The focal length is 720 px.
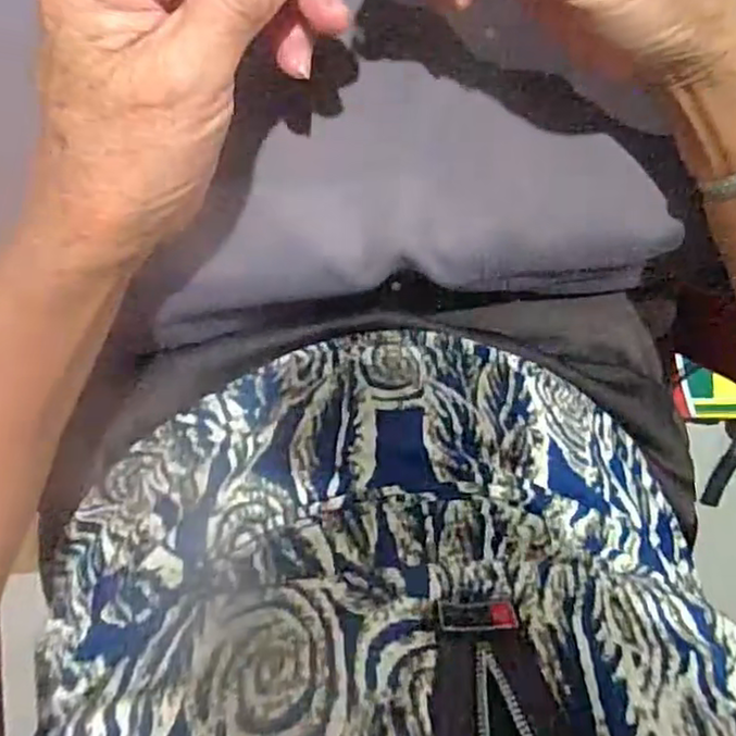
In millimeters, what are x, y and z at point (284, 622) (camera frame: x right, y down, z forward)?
(-24, 77, 245)

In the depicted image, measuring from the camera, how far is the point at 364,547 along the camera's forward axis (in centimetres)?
28.2

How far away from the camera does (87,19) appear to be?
0.194 m

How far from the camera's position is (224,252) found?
12.15 inches

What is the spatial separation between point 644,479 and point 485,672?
178mm

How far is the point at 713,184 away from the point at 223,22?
0.190m

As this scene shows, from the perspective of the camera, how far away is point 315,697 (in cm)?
22.0

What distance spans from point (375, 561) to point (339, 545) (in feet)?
0.048

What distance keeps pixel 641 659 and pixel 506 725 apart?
50 millimetres

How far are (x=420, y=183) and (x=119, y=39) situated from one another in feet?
0.445

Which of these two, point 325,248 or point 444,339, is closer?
point 325,248

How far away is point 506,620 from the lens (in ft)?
0.807

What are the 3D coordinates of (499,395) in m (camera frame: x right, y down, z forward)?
(0.063, 0.012, 0.339)

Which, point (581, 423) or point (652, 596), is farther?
point (581, 423)

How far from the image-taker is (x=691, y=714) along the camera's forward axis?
0.713 ft

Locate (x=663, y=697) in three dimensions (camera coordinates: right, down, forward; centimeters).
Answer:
(8.9, 9.6, 22.1)

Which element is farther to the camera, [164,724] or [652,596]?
[652,596]

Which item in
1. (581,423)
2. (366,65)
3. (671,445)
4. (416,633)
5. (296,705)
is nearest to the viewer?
(296,705)

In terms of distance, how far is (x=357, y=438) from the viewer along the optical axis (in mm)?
312

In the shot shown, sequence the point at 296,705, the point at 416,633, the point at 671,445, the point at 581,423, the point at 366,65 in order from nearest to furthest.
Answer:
the point at 296,705 → the point at 416,633 → the point at 366,65 → the point at 581,423 → the point at 671,445

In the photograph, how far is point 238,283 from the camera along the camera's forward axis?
313 millimetres

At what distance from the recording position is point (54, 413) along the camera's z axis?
0.277 meters

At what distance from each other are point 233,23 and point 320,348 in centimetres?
19.4
